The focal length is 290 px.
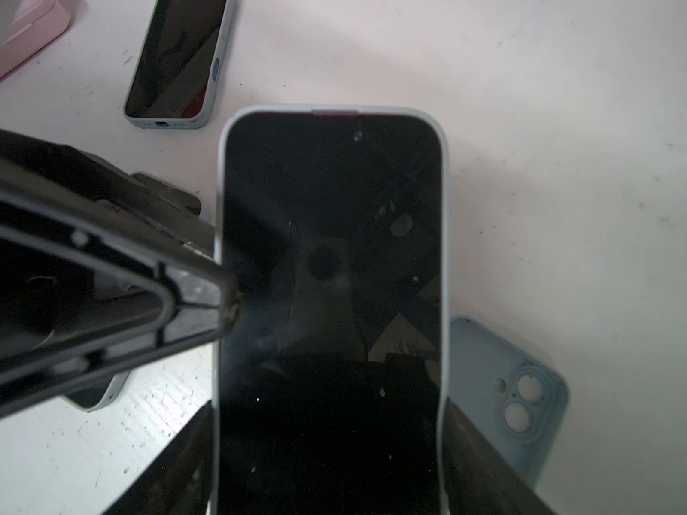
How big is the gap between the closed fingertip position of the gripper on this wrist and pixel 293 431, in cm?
1.4

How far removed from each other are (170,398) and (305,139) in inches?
7.20

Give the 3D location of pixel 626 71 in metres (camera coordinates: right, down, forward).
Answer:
(0.219, -0.135, 0.236)

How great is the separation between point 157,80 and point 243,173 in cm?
23.0

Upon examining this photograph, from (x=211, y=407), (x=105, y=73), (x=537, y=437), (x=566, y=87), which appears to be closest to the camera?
(x=211, y=407)

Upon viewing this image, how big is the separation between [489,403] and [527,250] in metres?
0.096

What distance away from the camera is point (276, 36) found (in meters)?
0.260

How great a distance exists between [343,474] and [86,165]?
129 mm

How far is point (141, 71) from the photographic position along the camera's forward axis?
0.241 meters

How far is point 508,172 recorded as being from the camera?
0.713 ft

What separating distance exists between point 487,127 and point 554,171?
0.055 metres

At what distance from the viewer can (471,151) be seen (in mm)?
223

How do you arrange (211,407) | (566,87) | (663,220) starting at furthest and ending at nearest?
(566,87)
(663,220)
(211,407)

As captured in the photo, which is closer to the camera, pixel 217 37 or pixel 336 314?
pixel 336 314

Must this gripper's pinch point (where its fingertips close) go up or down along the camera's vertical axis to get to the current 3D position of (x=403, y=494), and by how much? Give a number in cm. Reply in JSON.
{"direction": "down", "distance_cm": 1.7}

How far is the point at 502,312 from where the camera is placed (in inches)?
7.58

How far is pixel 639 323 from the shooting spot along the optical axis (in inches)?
7.43

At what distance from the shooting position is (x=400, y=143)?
9.3 cm

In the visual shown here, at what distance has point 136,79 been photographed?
0.240m

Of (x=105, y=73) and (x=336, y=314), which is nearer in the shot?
(x=336, y=314)

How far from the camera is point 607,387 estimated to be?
0.180 metres

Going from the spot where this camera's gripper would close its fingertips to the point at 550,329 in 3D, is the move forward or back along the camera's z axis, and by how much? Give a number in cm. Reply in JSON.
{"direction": "forward", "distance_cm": 9.3}

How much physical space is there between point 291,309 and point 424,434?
54mm

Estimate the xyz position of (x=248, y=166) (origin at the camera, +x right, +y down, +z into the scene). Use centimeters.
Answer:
(-3.0, -2.7, 8.9)

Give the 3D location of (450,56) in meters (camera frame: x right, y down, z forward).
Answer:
(0.089, -0.158, 0.247)

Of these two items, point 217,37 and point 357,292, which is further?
point 217,37

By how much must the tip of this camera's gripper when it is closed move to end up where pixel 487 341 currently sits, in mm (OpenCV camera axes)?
(95, -1, 92)
